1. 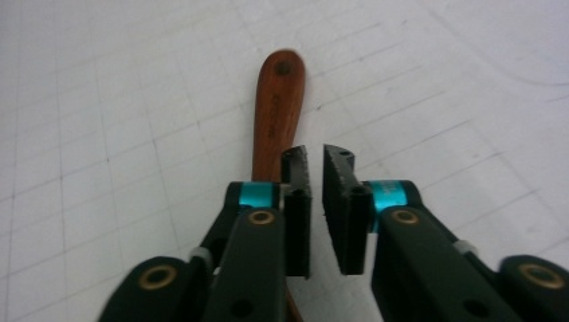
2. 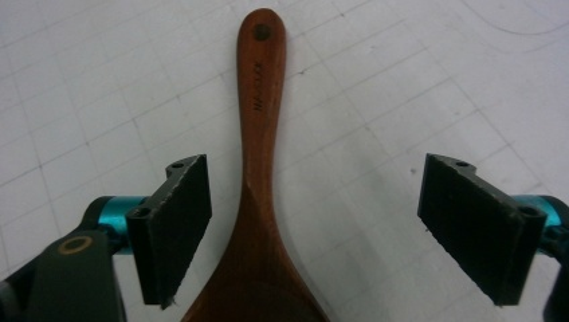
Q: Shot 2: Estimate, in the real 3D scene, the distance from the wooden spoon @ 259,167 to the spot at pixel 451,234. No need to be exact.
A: 7 centimetres.
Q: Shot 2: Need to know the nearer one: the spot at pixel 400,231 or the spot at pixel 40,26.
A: The spot at pixel 400,231.
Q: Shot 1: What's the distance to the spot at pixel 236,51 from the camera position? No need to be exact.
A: 17 centimetres.
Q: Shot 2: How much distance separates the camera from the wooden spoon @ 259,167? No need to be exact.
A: 12 centimetres.
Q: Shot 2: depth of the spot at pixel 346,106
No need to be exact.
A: 14 centimetres.
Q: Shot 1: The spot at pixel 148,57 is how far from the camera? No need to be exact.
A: 18 centimetres.
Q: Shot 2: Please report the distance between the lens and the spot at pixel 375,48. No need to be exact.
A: 14 centimetres.
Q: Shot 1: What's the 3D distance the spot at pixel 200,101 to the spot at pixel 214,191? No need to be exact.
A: 5 centimetres.
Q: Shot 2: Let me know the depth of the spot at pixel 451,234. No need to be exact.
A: 8 centimetres.
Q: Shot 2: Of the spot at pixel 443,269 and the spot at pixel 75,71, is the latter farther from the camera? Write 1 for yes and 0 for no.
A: 1
